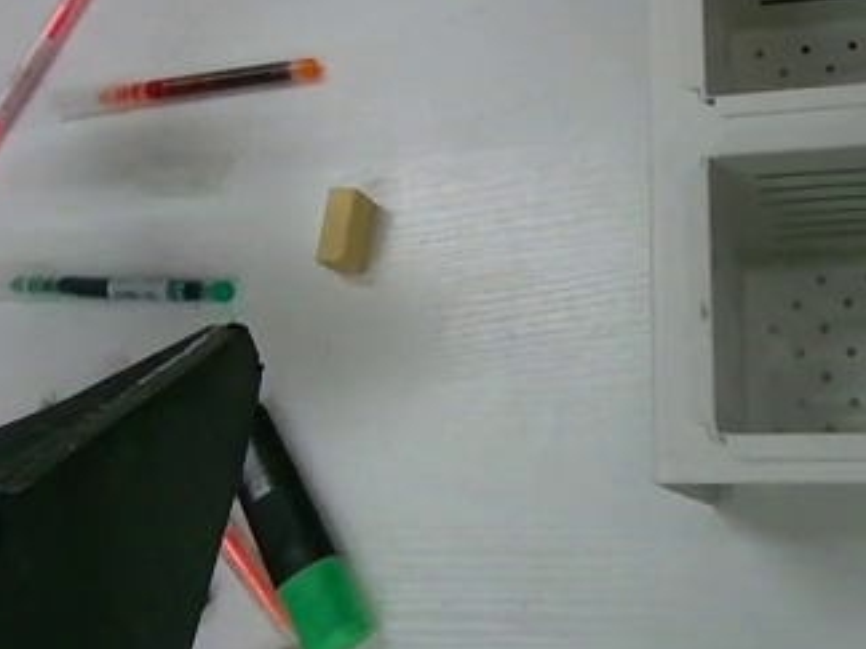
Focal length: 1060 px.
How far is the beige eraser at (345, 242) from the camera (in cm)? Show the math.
Physical size ≈ 3.5 cm
Opposite edges: (339, 273), (356, 189)
Size in the image = sqrt((356 - 339)^2 + (273 - 189)^2) = 86 px
Distance = focal length * physical size / size in the image = 1060 * 3.5 / 86 = 43.1 cm
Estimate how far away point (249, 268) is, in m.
0.460
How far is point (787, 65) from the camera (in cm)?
40.3
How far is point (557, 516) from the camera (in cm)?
39.2
